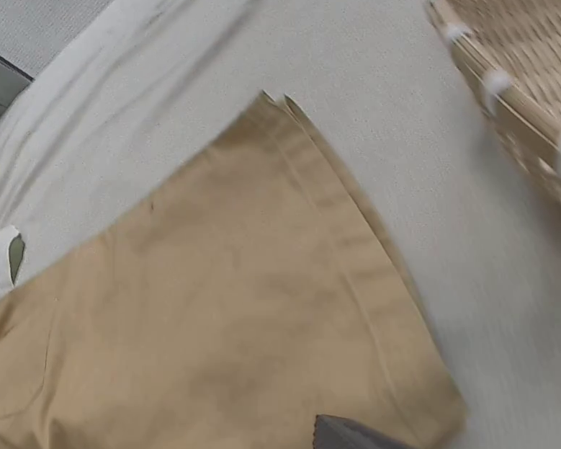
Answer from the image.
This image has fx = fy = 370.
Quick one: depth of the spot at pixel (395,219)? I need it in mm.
About 213 millimetres
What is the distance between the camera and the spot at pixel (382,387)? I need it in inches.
About 6.1 inches
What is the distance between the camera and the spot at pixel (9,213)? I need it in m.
About 0.564 metres
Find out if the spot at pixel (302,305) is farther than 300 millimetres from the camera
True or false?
False
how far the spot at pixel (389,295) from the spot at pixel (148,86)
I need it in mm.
About 410 millimetres
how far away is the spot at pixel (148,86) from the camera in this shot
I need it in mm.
About 455 millimetres
